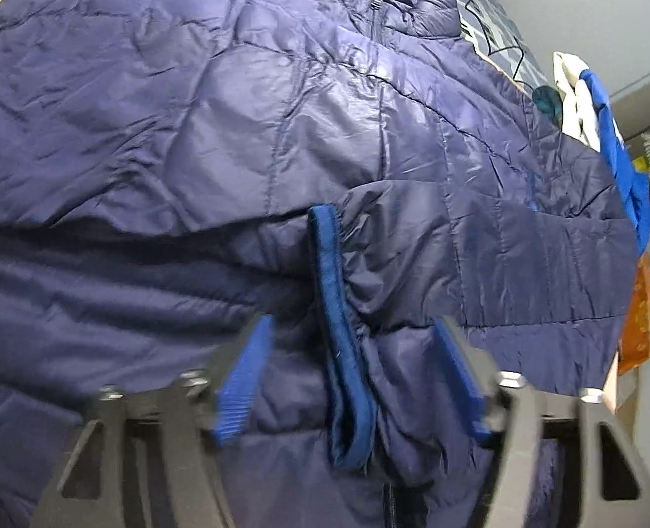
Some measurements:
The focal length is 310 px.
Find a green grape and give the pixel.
I can't find the green grape in this picture.
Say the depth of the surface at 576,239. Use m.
Looks like 0.215 metres.
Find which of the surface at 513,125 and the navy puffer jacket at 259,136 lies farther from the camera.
The surface at 513,125 is farther.
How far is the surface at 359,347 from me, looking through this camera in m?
The depth is 0.115 metres.
